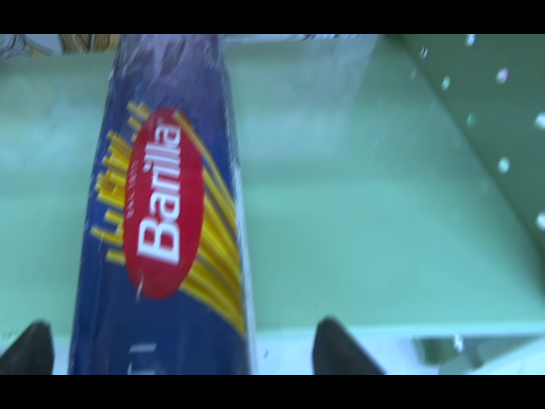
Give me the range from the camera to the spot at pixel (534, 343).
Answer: 20.4 centimetres
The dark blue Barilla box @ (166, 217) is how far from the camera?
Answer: 13.4 centimetres
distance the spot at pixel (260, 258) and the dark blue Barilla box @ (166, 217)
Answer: 6.0 centimetres
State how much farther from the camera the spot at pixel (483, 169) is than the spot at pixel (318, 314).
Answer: 5.5 centimetres
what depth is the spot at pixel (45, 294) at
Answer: 15.7 centimetres
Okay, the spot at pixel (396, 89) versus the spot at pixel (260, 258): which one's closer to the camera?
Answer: the spot at pixel (260, 258)
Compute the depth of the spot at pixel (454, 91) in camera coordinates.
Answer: 24.1 centimetres
